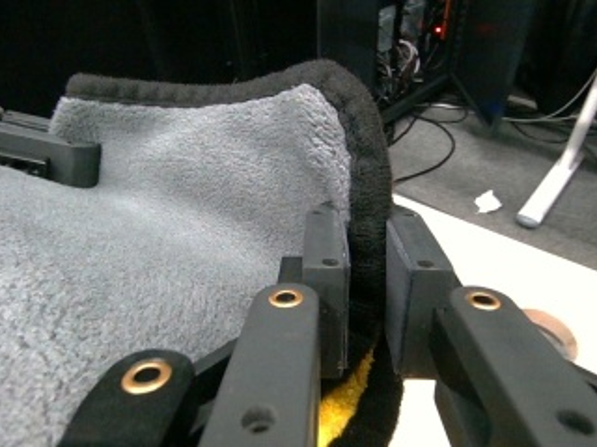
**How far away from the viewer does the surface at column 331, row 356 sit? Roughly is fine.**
Roughly 8 cm.

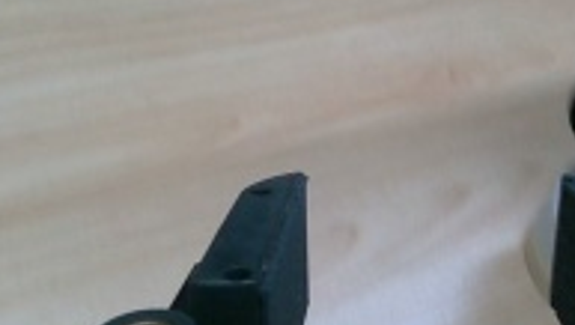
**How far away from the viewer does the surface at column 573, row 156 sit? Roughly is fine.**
Roughly 26 cm.

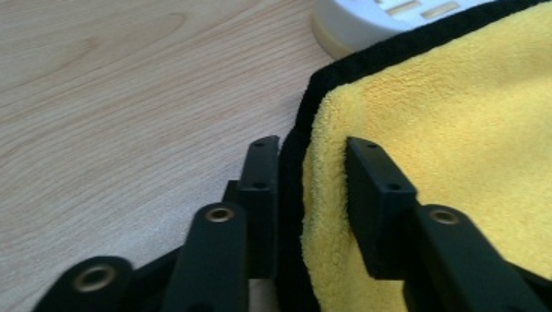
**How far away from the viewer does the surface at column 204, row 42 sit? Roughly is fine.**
Roughly 15 cm.

